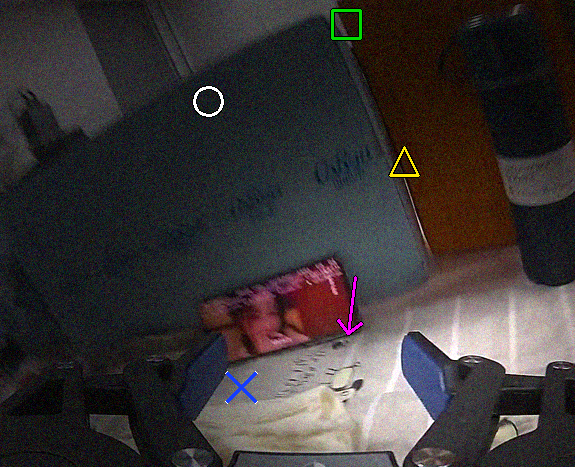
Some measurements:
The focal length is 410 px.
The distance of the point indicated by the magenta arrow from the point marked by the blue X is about 4.4 inches.
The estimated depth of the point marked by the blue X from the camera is 14.1 inches.
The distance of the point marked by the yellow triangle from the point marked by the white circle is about 7.7 inches.
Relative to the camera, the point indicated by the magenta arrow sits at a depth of 14.3 inches.
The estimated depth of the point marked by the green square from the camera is 13.5 inches.
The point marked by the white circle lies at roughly 13.4 inches from the camera.
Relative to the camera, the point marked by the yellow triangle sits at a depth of 15.2 inches.
